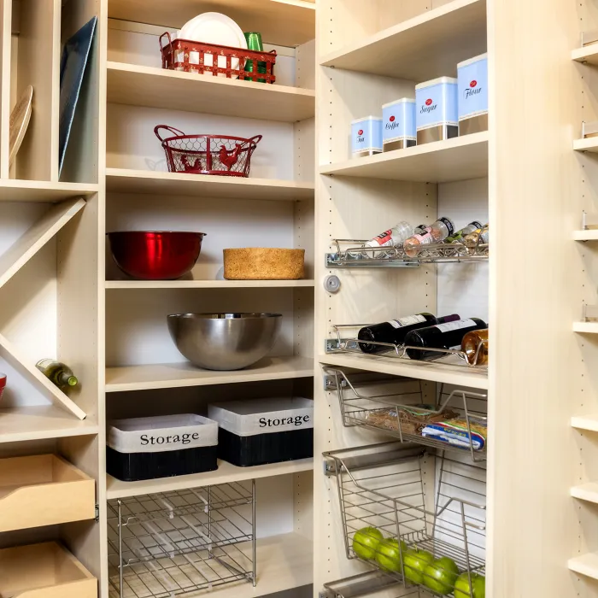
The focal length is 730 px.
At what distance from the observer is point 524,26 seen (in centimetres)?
146

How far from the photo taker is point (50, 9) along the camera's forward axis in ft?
5.78

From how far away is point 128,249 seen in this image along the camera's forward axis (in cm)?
188

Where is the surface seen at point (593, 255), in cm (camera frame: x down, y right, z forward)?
(-10, 65, 161)

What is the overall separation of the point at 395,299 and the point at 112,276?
2.78 feet

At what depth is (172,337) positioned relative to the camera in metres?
2.03

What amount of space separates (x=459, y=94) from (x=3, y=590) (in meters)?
1.63

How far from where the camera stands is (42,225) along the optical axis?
1943 mm

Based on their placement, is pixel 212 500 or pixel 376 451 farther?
pixel 212 500

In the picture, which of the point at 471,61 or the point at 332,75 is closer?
the point at 471,61

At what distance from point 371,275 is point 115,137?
869mm

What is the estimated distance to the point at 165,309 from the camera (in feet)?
7.39

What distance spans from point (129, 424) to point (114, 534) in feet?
1.33

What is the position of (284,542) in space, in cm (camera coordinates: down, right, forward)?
(80, -5, 240)

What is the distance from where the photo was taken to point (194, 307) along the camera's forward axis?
2301mm

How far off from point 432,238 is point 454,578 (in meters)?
0.81

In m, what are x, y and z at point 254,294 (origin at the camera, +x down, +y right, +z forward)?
(-0.02, -0.15, 2.39)

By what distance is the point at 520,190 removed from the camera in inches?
57.0

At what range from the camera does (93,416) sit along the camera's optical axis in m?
1.83

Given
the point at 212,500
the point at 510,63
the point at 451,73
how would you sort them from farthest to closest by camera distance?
1. the point at 212,500
2. the point at 451,73
3. the point at 510,63

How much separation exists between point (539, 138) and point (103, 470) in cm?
127

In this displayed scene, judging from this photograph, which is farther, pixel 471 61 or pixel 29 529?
pixel 29 529

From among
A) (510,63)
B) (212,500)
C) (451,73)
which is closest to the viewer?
(510,63)
